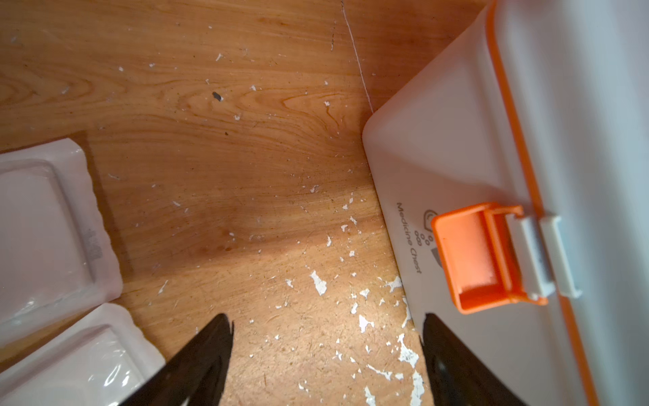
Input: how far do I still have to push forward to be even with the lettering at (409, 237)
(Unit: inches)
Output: Around 3.5 in
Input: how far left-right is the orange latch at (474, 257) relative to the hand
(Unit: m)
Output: 0.073 m right
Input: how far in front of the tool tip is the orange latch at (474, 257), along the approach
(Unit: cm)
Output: Around 2.6 cm
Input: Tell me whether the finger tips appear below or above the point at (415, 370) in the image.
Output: Above
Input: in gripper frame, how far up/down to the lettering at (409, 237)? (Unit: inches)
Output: 1.0 in down
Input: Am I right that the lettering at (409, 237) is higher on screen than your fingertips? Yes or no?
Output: Yes
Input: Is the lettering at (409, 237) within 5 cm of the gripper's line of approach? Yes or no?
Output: No
